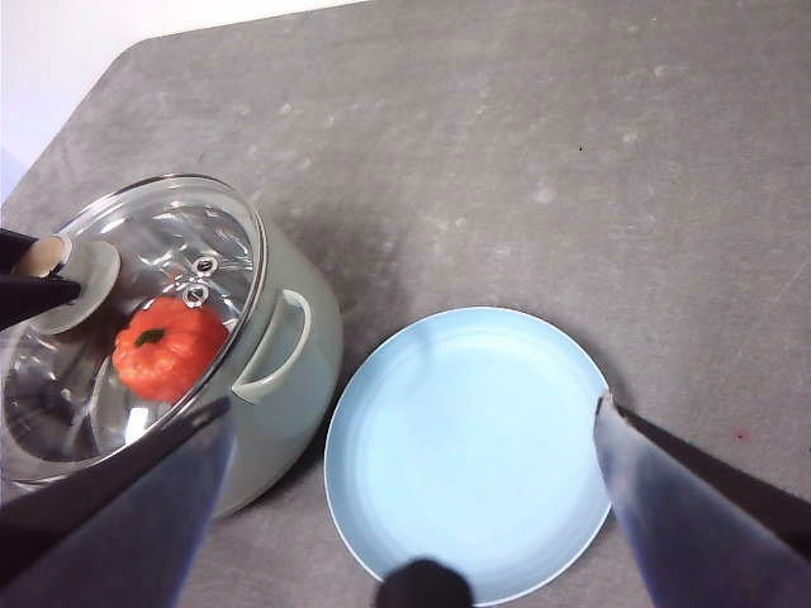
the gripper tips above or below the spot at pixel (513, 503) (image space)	above
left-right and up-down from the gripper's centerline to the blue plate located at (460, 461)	right 0.03 m / down 0.17 m
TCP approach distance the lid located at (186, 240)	0.34 m
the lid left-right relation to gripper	left
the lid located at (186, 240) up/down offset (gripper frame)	down 0.05 m
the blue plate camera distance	0.39 m
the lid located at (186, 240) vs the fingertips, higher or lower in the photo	higher
